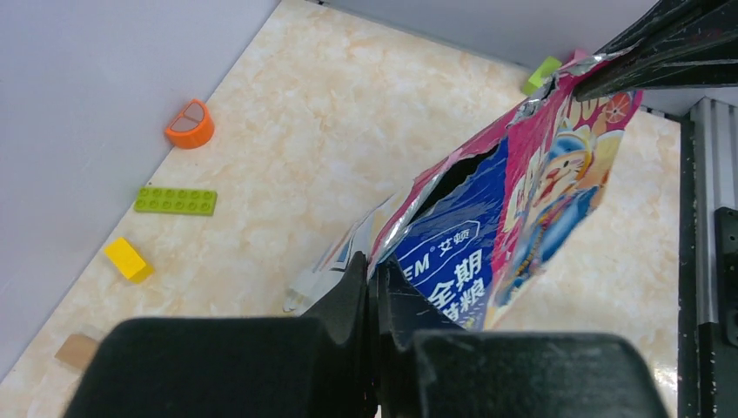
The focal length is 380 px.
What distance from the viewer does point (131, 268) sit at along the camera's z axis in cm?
41.9

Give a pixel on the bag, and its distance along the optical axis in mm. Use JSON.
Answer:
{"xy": [487, 226], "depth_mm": 178}

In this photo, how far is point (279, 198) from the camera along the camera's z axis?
1.630 feet

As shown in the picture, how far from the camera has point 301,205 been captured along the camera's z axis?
0.495 meters

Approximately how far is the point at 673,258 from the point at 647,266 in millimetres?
42

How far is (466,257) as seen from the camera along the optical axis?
181 mm

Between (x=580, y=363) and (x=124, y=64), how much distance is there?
19.41 inches

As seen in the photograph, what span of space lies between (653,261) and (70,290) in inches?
28.67

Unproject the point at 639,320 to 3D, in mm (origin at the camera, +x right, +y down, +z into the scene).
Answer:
(331, 140, 466)

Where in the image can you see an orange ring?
[190, 124]

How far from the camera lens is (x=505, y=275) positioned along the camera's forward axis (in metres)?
0.237

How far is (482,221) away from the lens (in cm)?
17.2

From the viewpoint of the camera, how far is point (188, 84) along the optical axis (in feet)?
1.656

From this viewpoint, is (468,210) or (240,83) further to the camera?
(240,83)

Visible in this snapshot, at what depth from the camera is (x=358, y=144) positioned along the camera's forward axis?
0.542 meters

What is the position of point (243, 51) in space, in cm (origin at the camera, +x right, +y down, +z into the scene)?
(-21.1, -25.2, 59.9)

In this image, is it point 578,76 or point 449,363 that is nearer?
point 449,363

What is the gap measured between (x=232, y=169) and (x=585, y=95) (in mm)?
434

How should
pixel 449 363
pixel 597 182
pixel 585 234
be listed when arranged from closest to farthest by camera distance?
pixel 449 363, pixel 597 182, pixel 585 234
